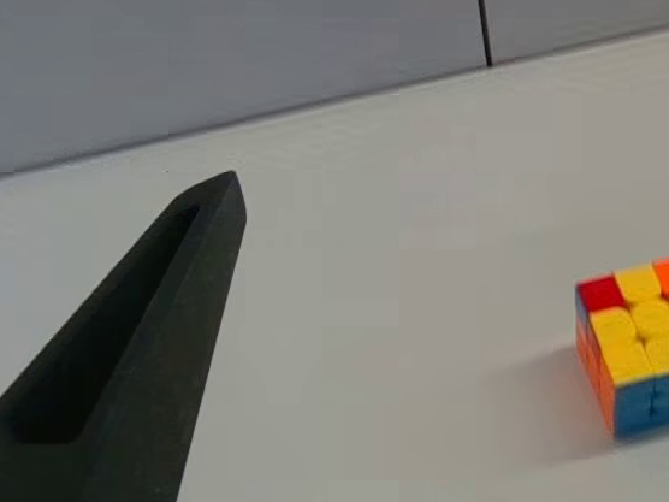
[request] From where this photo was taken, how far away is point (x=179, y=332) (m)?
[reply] I'd estimate 0.098m.
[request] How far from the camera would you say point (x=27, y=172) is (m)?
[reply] It's 0.586m away.
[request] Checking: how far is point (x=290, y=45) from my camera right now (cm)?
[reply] Estimated at 51.4cm.
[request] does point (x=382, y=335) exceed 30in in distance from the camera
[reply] No.
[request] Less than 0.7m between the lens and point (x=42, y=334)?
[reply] Yes.
